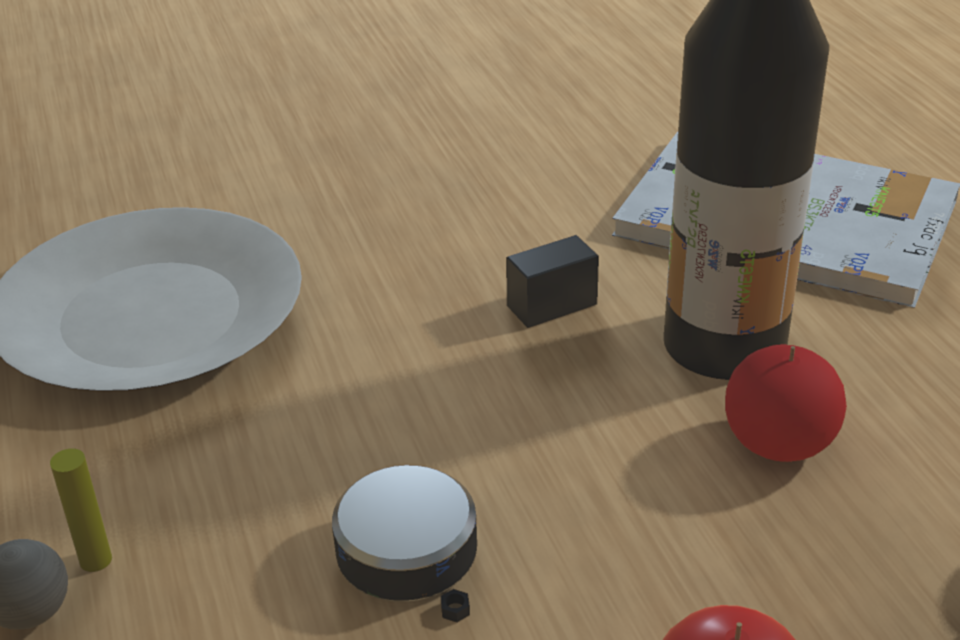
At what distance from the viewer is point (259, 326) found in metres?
0.968

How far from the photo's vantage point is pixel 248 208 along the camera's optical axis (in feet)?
3.700

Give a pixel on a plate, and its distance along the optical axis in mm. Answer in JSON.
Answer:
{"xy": [145, 298], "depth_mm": 1021}

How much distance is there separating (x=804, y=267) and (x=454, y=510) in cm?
37.9

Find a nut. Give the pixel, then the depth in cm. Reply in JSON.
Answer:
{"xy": [453, 599], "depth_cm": 77.4}

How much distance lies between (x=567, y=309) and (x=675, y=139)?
0.831 ft

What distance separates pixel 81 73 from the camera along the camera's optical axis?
4.394 feet

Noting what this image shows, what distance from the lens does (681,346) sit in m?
0.937

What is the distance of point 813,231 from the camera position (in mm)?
1047

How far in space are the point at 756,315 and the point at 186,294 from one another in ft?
1.403

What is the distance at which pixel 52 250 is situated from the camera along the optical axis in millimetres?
1046

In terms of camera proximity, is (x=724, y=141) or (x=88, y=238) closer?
(x=724, y=141)

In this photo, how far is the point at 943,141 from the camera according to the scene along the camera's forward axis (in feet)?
3.895

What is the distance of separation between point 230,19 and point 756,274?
77.0 cm

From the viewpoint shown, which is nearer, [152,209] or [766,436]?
[766,436]

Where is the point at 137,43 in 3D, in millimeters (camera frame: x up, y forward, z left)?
(287, 1392, 355)

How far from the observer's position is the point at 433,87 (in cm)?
129.5

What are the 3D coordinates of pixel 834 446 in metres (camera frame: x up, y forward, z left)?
(-0.082, 0.875, -0.231)

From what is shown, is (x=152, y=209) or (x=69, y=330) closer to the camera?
(x=69, y=330)
